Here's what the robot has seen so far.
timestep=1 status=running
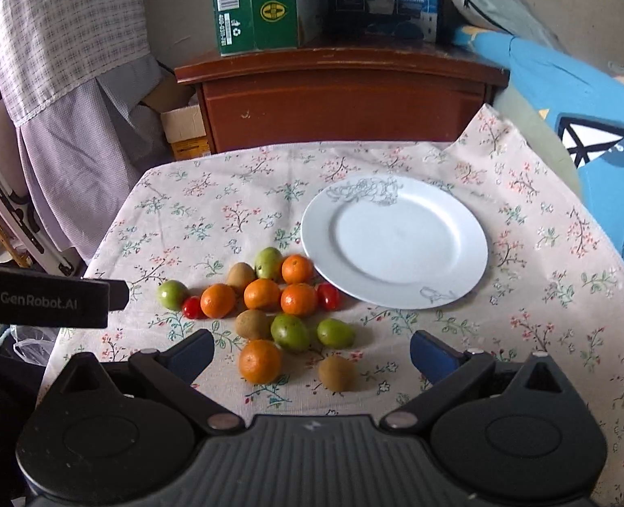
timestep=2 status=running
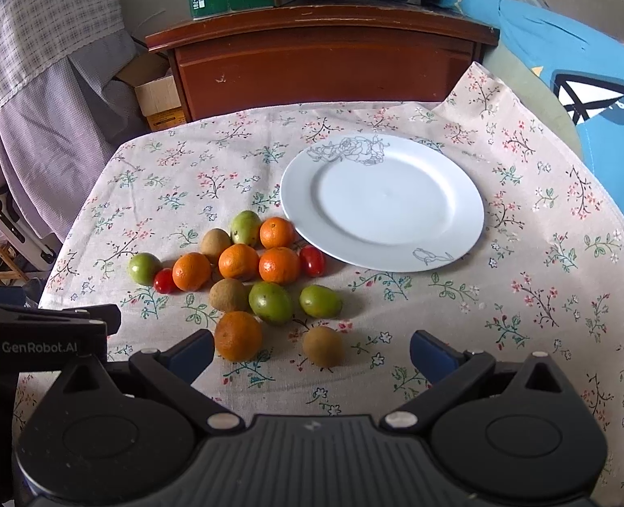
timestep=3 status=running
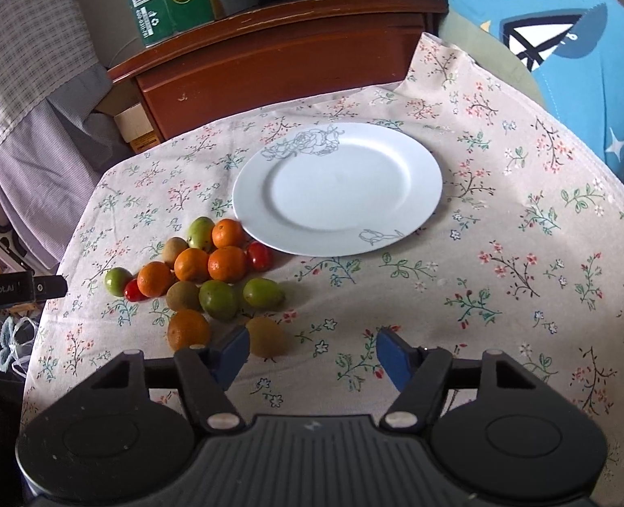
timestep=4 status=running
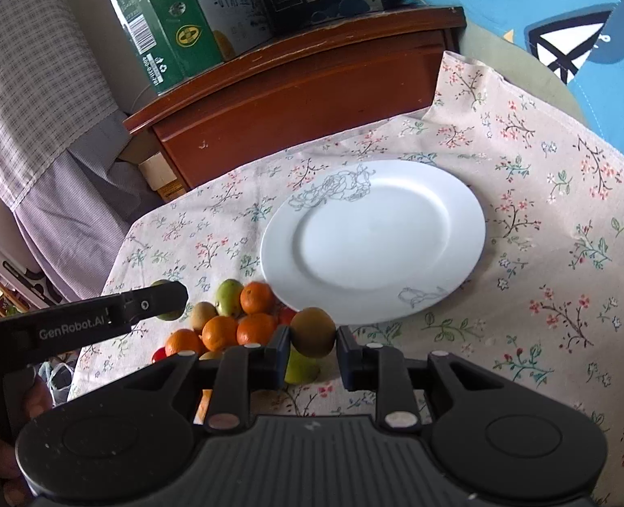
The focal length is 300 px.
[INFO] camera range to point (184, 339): 22 centimetres
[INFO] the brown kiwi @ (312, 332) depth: 14 centimetres
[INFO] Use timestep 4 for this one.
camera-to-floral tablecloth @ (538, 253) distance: 19 centimetres
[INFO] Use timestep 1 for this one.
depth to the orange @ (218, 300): 25 centimetres
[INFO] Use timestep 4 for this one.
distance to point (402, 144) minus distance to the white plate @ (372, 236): 9 centimetres
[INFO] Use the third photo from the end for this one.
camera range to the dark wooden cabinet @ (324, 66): 36 centimetres
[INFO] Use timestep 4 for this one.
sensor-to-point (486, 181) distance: 26 centimetres
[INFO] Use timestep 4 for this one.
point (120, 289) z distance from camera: 35 centimetres
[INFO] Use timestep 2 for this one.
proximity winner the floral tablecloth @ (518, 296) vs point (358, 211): The floral tablecloth @ (518, 296)
